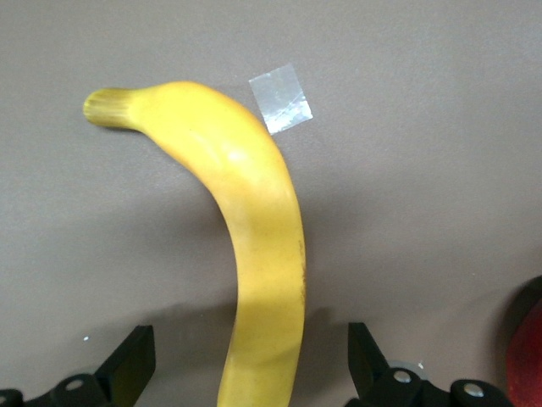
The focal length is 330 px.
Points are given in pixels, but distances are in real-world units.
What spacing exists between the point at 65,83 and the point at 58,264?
0.090 meters

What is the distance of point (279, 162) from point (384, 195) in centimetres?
6.9

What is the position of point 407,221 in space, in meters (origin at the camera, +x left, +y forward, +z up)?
(-0.073, 0.177, -0.008)

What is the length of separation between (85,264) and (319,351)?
0.133 metres

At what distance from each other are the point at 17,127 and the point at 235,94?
108mm

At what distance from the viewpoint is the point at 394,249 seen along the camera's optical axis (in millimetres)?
178

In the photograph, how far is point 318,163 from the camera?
0.560ft

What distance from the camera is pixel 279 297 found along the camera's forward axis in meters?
0.138

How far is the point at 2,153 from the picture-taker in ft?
0.525

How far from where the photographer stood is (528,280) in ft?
0.604

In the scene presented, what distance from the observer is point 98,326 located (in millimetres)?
172

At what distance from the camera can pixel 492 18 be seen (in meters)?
0.169

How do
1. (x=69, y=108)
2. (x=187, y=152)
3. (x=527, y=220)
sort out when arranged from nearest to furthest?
(x=187, y=152), (x=69, y=108), (x=527, y=220)

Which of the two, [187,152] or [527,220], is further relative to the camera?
[527,220]

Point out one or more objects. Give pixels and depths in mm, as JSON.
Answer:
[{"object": "banana", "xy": [253, 213], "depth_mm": 134}]

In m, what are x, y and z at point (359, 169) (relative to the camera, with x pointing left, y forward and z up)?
(-0.045, 0.172, 0.020)

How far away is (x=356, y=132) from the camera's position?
6.71 inches

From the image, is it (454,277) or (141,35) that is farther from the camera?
(454,277)
